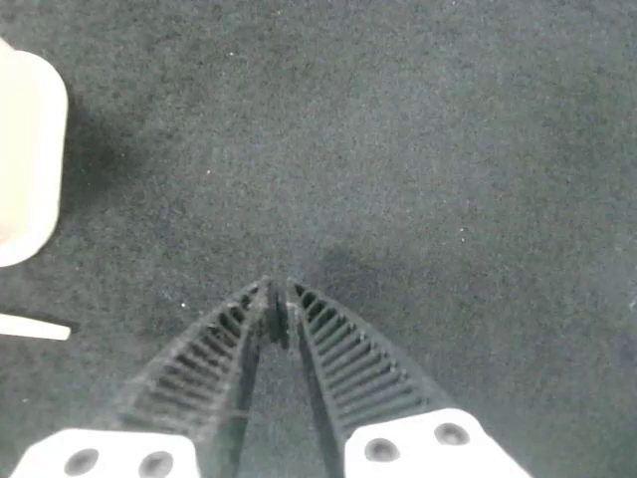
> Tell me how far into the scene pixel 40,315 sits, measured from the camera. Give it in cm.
14.1 centimeters.
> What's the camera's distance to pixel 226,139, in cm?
15.1 centimeters.
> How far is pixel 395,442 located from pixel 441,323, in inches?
2.9 inches.
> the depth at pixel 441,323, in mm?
146 millimeters.
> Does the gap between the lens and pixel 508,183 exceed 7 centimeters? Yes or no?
Yes.
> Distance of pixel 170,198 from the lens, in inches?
5.8 inches.
